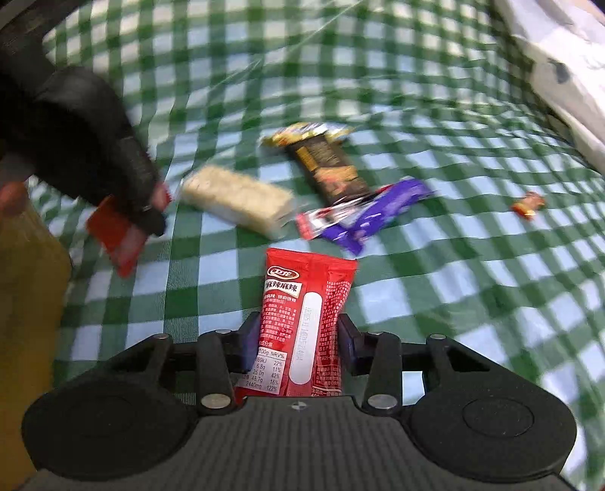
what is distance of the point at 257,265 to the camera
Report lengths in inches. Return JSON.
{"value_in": 8.4}

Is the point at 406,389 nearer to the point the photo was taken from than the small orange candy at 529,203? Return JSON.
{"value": true}

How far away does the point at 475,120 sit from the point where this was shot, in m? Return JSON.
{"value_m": 0.387}

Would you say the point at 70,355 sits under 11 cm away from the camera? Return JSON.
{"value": false}

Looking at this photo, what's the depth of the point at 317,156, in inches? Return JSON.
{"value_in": 10.9}

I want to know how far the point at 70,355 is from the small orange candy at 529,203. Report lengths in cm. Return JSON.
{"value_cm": 48.0}

